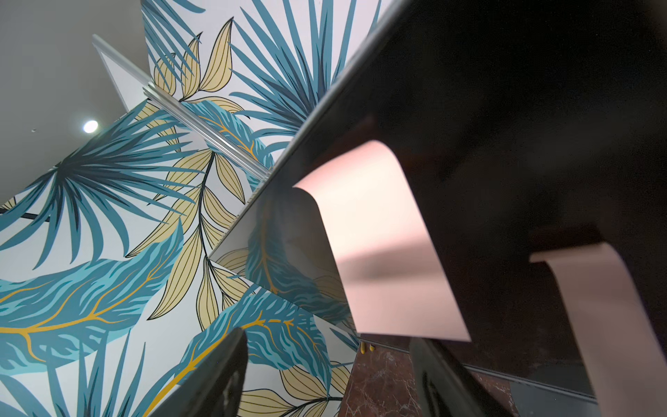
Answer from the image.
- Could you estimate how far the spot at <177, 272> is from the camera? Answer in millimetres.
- about 620 mm
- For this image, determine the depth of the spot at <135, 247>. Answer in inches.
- about 23.2 in
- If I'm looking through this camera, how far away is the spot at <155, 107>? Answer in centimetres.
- about 69.8 cm
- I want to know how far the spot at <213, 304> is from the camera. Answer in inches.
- about 25.3 in
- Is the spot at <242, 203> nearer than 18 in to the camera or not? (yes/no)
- no
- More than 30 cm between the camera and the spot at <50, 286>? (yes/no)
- yes
